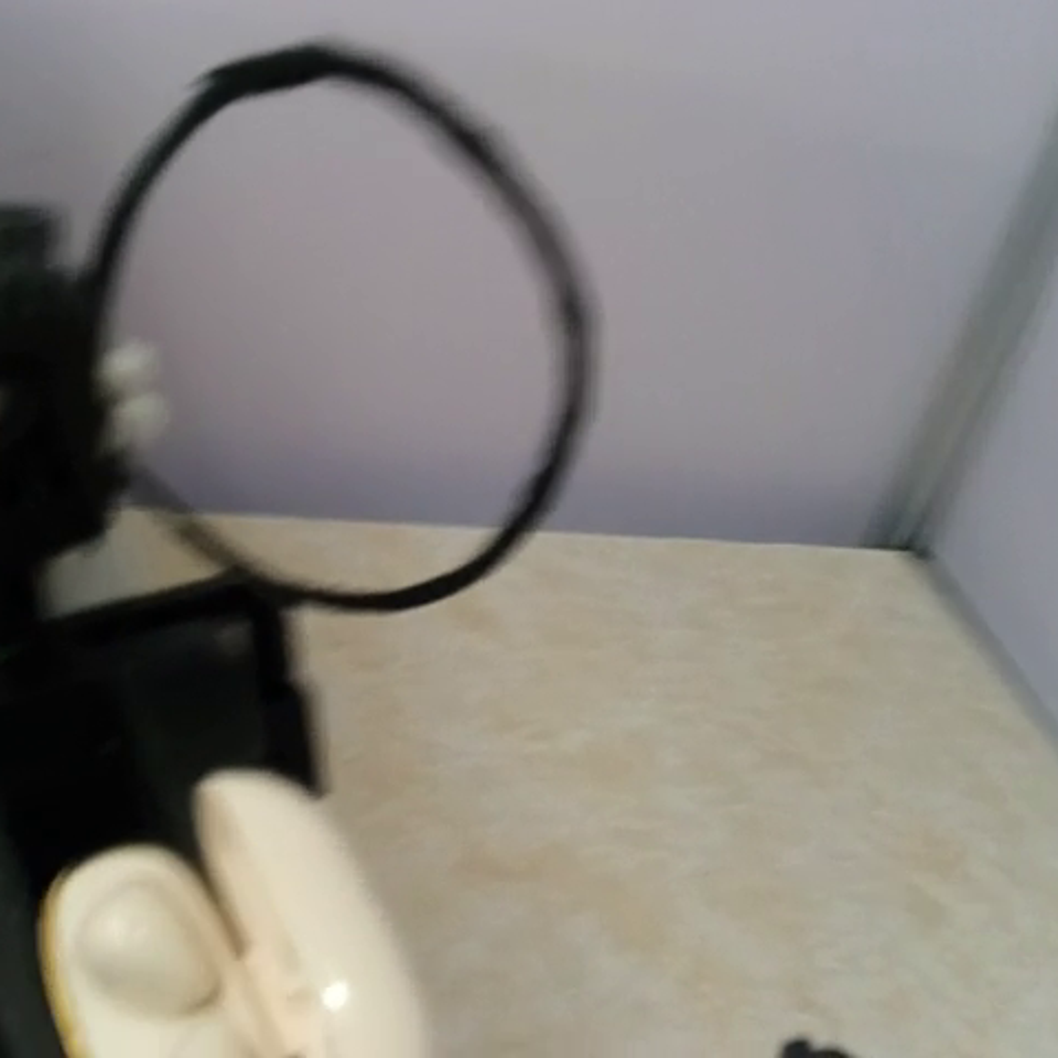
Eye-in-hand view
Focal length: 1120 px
Question: How wide must the gripper open to fit around the small white rounded plastic earbud at (x=139, y=948)? Report lengths in inches. Number only.
Answer: 0.7

Question: How far back from the lens is the white charging case? Report lengths in inches. Number only.
Answer: 5.1

Question: What's the depth of the small white rounded plastic earbud at (x=139, y=948) in this frame? Report lengths in inches. Number only.
Answer: 5.0

